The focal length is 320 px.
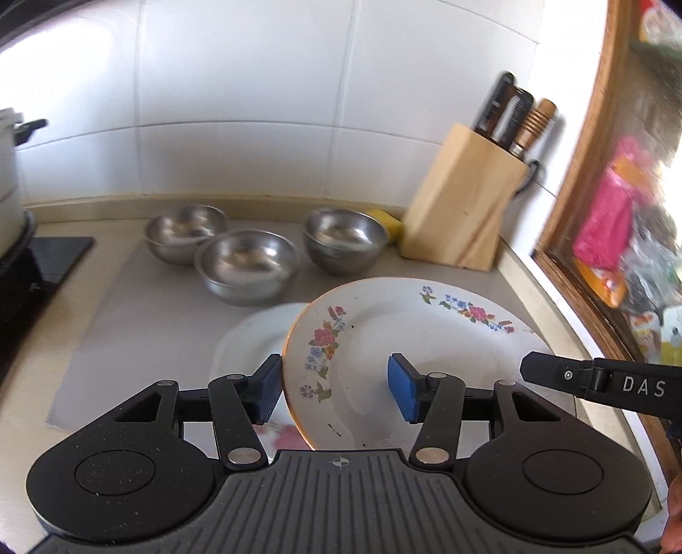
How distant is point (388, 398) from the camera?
15.2cm

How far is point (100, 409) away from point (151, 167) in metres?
0.387

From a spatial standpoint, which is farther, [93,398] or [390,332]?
[93,398]

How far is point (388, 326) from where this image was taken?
0.186 m

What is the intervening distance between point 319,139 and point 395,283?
33.6 centimetres

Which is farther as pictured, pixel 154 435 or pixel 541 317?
pixel 541 317

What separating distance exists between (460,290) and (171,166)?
1.527 ft

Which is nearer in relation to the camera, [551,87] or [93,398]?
[93,398]

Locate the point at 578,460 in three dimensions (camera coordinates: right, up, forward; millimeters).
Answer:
(53, -38, 49)

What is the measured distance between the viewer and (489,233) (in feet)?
1.455

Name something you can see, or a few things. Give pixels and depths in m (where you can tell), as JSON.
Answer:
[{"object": "black cooktop", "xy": [47, 260]}, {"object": "wooden knife block", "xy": [460, 200], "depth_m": 0.413}, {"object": "wood-framed window", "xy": [597, 213]}, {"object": "yellow sponge", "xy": [390, 220]}, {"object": "plain white plate", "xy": [252, 337], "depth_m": 0.292}]

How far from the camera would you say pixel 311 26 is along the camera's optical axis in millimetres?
329

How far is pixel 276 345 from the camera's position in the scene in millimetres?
297

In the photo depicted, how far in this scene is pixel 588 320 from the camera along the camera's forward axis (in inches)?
12.53

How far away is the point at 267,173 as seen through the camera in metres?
0.470

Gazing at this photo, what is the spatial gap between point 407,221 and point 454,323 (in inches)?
12.41

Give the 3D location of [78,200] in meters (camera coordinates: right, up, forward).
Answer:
(-0.487, 0.168, 0.421)

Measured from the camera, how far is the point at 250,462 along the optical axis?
59 millimetres
